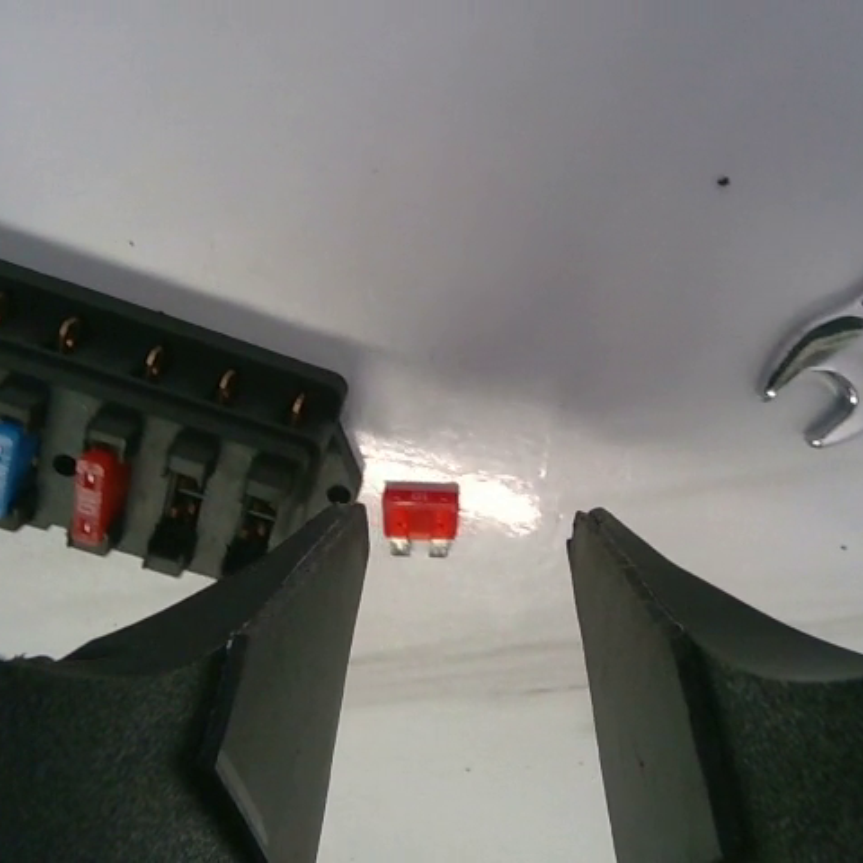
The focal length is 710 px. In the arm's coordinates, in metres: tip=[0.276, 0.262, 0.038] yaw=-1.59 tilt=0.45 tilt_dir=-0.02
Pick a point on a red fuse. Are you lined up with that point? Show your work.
Red fuse: pixel (423, 511)
Spot straight below the gripper: (458, 464)
Gap right in the picture ≈ -0.009 m
Gap up in the picture ≈ -0.012 m
Picture right, in the arm's axes = (cos(yaw), sin(yaw)) = (cos(-1.59), sin(-1.59)) = (-0.019, -1.000)
Picture up, in the arm's axes = (-sin(yaw), cos(yaw)) = (1.000, -0.019)
Move = gap right × picture right + gap up × picture up = -0.009 × (-0.019, -1.000) + (-0.012) × (1.000, -0.019) = (-0.012, 0.009) m
Target = tip + move = (0.276, 0.262) + (-0.012, 0.009) = (0.264, 0.271) m
Distance to move = √((-0.012)² + 0.009²) = 0.015 m
Lined up (within 0.02 m)? 0.015 < 0.02, so yes
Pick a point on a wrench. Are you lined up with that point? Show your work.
Wrench: pixel (858, 346)
Spot straight below the gripper: (458, 464)
Gap right in the picture ≈ 0.089 m
Gap up in the picture ≈ 0.031 m
Picture right, in the arm's axes = (cos(yaw), sin(yaw)) = (cos(-1.59), sin(-1.59)) = (-0.019, -1.000)
Picture up, in the arm's axes = (-sin(yaw), cos(yaw)) = (1.000, -0.019)
Move = gap right × picture right + gap up × picture up = 0.089 × (-0.019, -1.000) + 0.031 × (1.000, -0.019) = (0.029, -0.090) m
Target = tip + move = (0.276, 0.262) + (0.029, -0.090) = (0.305, 0.172) m
Distance to move = √(0.029² + (-0.090)²) = 0.095 m
Lined up (within 0.02 m)? 0.095 ≥ 0.02, so no
